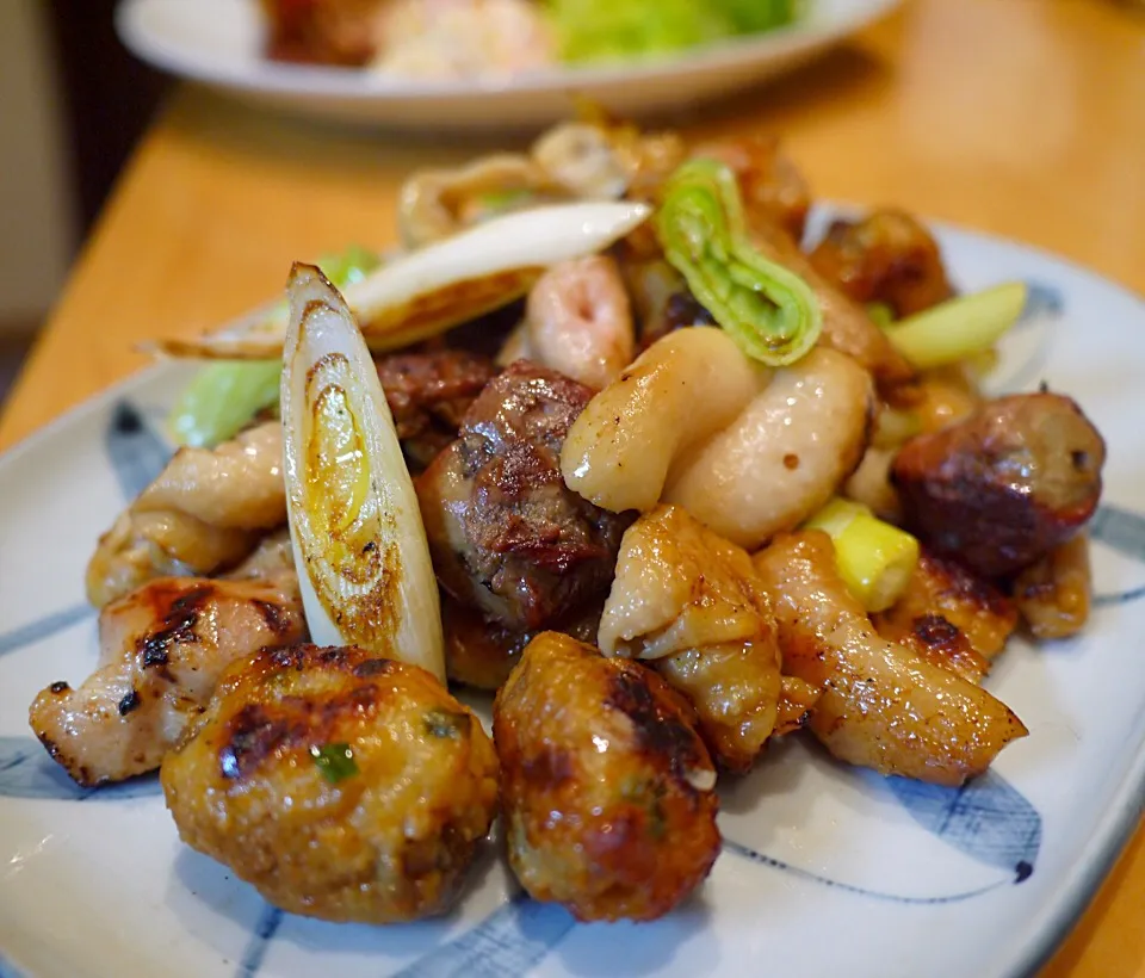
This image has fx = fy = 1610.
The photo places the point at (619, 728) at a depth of 185 mm.
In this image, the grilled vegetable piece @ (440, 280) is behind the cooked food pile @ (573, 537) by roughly 33 mm.
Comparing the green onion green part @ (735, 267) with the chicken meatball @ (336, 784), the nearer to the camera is the chicken meatball.
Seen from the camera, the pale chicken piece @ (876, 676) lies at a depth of 206 mm.
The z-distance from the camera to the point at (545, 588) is 209 mm.
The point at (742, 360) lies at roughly 226 mm from the camera.
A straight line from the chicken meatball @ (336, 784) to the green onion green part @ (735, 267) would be 99 mm long.
